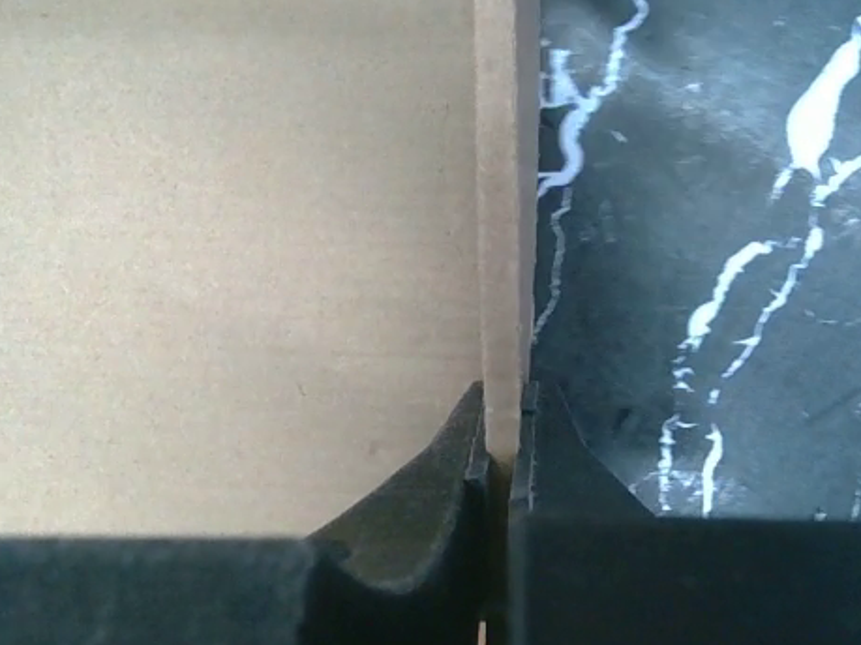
the box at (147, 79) horizontal offset from tool tip:
0.073 m left
the box along-axis offset from the gripper tips:
0.057 m
